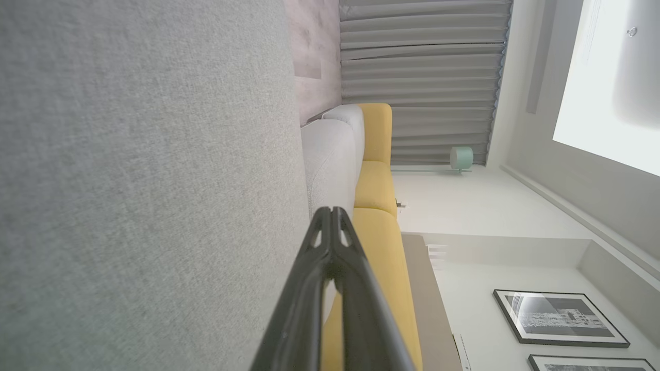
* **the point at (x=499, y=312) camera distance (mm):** 1602
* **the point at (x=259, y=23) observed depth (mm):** 257
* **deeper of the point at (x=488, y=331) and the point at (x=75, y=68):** point at (x=488, y=331)
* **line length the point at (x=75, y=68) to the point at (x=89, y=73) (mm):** 6
